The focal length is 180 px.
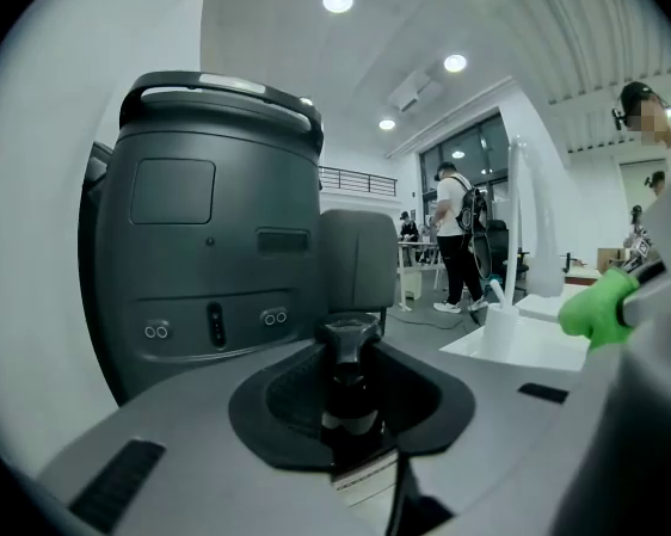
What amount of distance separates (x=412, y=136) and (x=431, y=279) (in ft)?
15.423

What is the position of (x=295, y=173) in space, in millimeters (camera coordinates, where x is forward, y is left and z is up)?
(376, 94, 215)

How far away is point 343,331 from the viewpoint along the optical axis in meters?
0.094

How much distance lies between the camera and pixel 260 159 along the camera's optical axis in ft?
1.055

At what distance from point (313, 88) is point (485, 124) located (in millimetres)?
4631

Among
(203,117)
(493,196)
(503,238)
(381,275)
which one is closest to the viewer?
(203,117)

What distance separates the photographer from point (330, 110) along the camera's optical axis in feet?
13.187

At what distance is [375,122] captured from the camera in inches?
178.29

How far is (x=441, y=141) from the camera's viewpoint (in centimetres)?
428.2

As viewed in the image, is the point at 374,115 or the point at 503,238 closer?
the point at 503,238

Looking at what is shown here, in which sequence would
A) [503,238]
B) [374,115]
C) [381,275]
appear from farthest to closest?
[374,115] > [503,238] > [381,275]

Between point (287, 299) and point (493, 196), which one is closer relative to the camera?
point (287, 299)

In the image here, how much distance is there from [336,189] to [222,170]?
5.592 m

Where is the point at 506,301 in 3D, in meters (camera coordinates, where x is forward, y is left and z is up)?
(0.233, -0.291, -0.064)

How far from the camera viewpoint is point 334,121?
4.542 meters

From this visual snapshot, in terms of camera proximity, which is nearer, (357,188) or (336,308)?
(336,308)

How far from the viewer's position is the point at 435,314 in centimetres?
164.0

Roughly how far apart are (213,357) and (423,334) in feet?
4.506

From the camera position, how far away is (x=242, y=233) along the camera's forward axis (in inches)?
12.56

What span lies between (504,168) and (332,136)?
5048 millimetres

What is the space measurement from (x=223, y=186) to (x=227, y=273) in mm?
163

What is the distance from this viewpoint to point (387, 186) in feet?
19.169

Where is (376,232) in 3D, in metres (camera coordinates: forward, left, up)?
(0.655, -0.155, 0.135)
